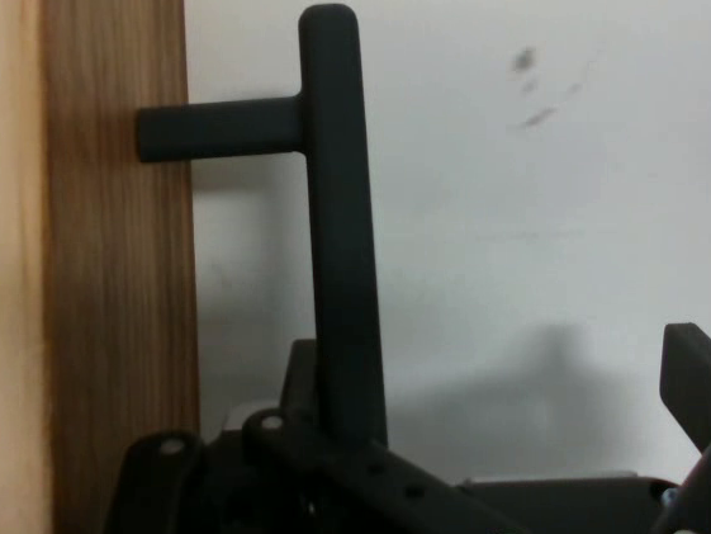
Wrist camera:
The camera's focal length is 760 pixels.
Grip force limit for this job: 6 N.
Query: Where along the depth axis is the spot at pixel (574,275), counting from the camera, in cm?
Result: About 23.3 centimetres.
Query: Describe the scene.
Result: A black bar handle is attached to a wooden edge on the left, in front of a pale surface with a few dark smudges. Black gripper parts fill the bottom of the view and reach up the right edge. Soft shadows fall across the pale surface.
Query: How far is it from the spot at pixel (374,161) over to the black handle @ (340,227), in cm?
Result: About 8.9 centimetres.
Query: Between the spot at pixel (374,161) and the black handle @ (340,227), which is at greater depth?
Result: The spot at pixel (374,161).
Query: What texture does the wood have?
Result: The wood shows a fine, streaky grain.
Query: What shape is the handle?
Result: A T-shaped bar
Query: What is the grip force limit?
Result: The grip force limit is 6 N.
Query: How far from the camera would you say the spot at pixel (323,57) is, in cm?
Result: About 16.3 centimetres.
